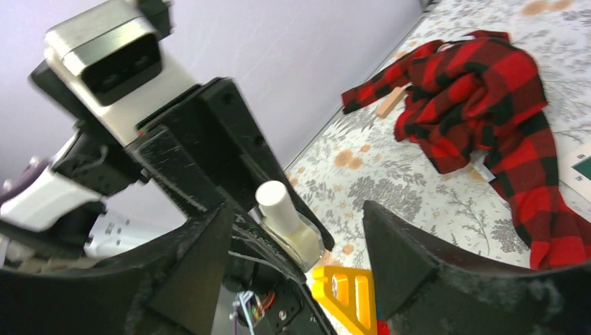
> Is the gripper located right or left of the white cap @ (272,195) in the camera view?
right
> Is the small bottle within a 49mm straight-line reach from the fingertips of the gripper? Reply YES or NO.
YES
